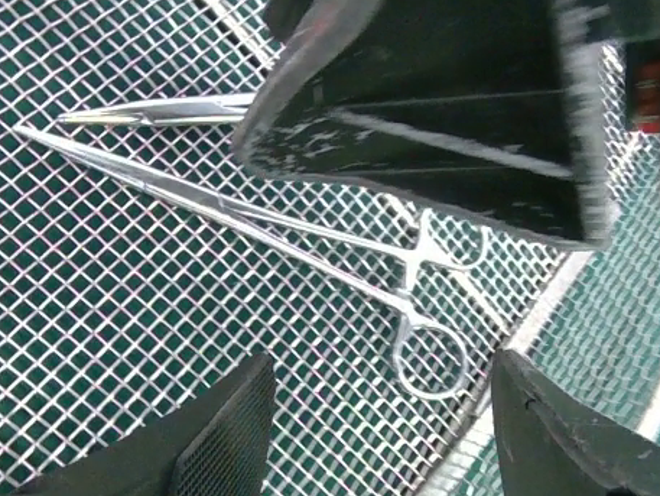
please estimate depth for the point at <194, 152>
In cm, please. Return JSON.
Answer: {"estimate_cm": 20.2}
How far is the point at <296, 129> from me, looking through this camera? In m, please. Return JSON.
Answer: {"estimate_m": 0.127}
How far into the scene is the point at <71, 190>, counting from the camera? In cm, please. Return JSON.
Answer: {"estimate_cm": 18.4}
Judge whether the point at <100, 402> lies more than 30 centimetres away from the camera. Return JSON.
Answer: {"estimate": false}
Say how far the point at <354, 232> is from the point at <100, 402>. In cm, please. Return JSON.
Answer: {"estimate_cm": 9.7}
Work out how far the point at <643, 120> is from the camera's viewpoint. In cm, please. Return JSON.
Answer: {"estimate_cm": 9.7}
